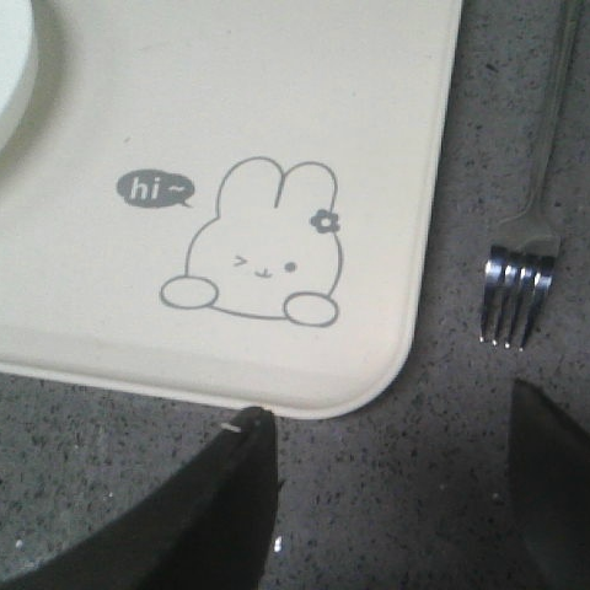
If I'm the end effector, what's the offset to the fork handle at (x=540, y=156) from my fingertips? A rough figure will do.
Right by 2 in, up by 1 in, forward by 6 in.
